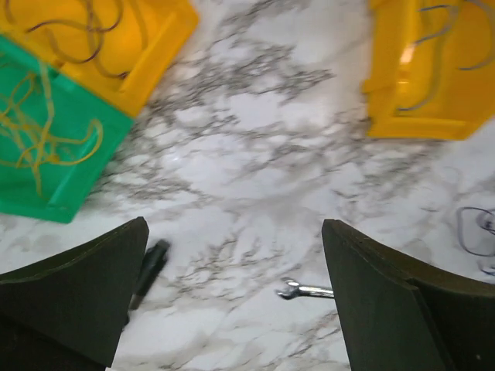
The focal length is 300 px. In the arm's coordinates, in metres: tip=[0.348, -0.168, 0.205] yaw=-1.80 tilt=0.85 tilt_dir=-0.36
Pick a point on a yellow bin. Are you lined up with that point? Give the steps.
Yellow bin: at (430, 85)
Going straight down, the gripper lands at: (219, 200)
Error right in the picture ≈ 0.250 m
Error up in the picture ≈ 0.132 m
Picture right, in the arm's axes = (cos(yaw), sin(yaw)) = (cos(-1.80), sin(-1.80)) = (-0.227, -0.974)
Picture up, in the arm's axes = (-sin(yaw), cos(yaw)) = (0.974, -0.227)
Move = error right × picture right + error up × picture up = 0.250 × (-0.227, -0.974) + 0.132 × (0.974, -0.227) = (0.072, -0.273) m
Target = tip + move = (0.348, -0.168) + (0.072, -0.273) = (0.420, -0.441) m
Length of the move = √(0.072² + (-0.273)²) = 0.282 m
Lined up (within 0.02 m)? 0.282 ≥ 0.02, so no
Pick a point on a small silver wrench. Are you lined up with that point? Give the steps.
Small silver wrench: at (296, 290)
Going straight down, the gripper lands at: (219, 200)
Error right in the picture ≈ 0.089 m
Error up in the picture ≈ -0.108 m
Picture right, in the arm's axes = (cos(yaw), sin(yaw)) = (cos(-1.80), sin(-1.80)) = (-0.227, -0.974)
Picture up, in the arm's axes = (-sin(yaw), cos(yaw)) = (0.974, -0.227)
Move = error right × picture right + error up × picture up = 0.089 × (-0.227, -0.974) + (-0.108) × (0.974, -0.227) = (-0.125, -0.062) m
Target = tip + move = (0.348, -0.168) + (-0.125, -0.062) = (0.223, -0.230) m
Length of the move = √((-0.125)² + (-0.062)²) = 0.140 m
Lined up (within 0.02 m)? 0.140 ≥ 0.02, so no
